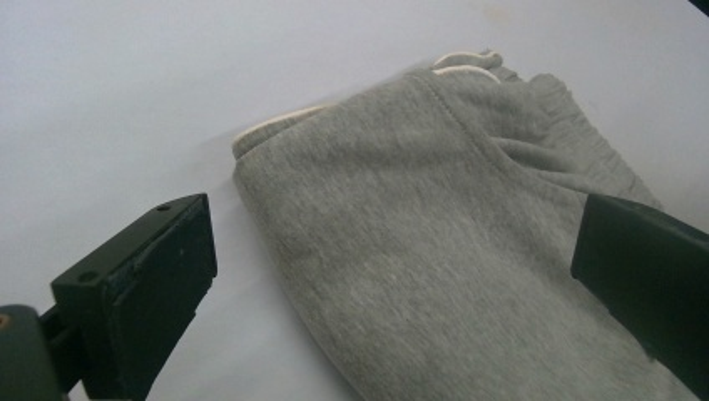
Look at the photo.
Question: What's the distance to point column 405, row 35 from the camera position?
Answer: 0.236 m

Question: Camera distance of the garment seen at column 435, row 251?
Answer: 0.146 m

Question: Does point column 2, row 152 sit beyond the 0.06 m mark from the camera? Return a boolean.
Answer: true

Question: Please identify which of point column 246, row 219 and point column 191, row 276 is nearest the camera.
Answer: point column 191, row 276

